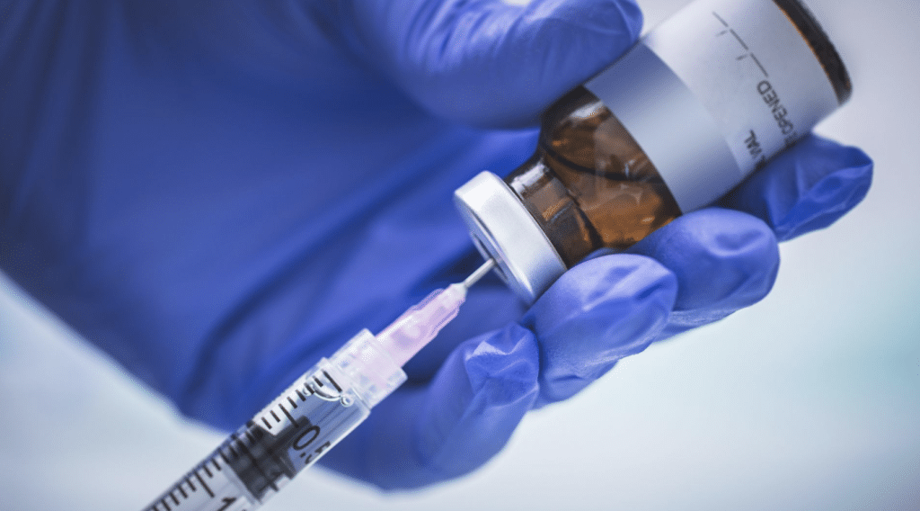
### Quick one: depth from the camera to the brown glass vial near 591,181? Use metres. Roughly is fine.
The brown glass vial near 591,181 sits about 0.06 m away.

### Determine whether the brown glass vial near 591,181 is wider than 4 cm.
Nope

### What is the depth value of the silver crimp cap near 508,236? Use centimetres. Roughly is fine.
About 6 cm.

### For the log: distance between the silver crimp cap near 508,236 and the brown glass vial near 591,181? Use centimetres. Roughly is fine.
Close to 1 cm.

